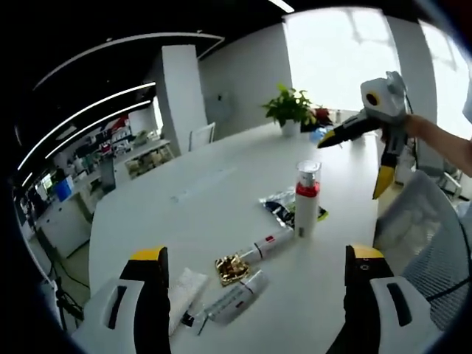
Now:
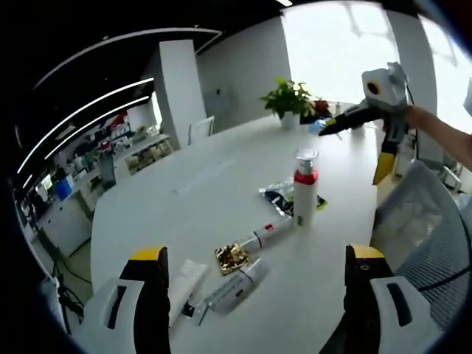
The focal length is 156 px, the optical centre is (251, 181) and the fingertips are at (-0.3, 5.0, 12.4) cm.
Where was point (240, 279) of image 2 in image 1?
[240, 291]
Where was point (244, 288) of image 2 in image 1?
[244, 300]
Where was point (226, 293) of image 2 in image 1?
[227, 305]
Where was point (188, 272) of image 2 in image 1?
[187, 281]
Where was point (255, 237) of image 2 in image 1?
[256, 249]
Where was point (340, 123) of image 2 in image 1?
[339, 135]
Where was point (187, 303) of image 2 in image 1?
[187, 313]
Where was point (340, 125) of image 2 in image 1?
[339, 137]
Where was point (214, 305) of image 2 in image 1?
[214, 316]
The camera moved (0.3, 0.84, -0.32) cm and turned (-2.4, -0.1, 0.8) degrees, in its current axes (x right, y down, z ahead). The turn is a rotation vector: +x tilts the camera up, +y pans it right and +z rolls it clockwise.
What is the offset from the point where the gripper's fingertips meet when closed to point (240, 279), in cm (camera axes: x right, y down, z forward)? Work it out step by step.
Same point in image 1: (240, 291)
Lens distortion: too large to triangulate
Depth: about 20.8 cm
Right of the camera: about -1.7 cm
Down from the camera: about 15.3 cm
From the fingertips = (right, down, depth) - fingertips = (-1.7, 15.3, 20.8) - (-0.3, 5.0, 12.4) = (-1.4, 10.3, 8.4) cm
Between the fingers? no
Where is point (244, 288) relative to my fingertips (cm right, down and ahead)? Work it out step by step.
Same point in image 1: (244, 300)
Lens distortion: too large to triangulate
Depth: about 20.2 cm
Right of the camera: about -1.0 cm
Down from the camera: about 16.7 cm
From the fingertips = (right, down, depth) - fingertips = (-1.0, 16.7, 20.2) - (-0.3, 5.0, 12.4) = (-0.7, 11.7, 7.8) cm
Between the fingers? no
